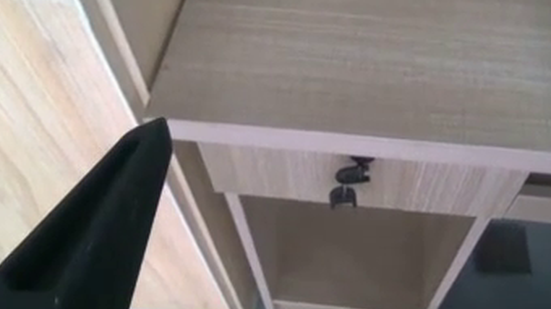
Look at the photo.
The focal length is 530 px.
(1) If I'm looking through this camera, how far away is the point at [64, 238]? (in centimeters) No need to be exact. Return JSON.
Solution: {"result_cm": 10}
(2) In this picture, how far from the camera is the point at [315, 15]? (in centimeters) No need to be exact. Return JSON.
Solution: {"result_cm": 48}
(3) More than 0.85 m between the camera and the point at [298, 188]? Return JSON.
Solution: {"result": false}
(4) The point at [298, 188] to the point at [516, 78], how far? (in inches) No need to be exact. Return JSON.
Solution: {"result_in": 8}
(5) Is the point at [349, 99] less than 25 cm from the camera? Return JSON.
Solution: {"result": false}
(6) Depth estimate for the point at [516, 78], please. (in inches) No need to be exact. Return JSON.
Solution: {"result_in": 17}
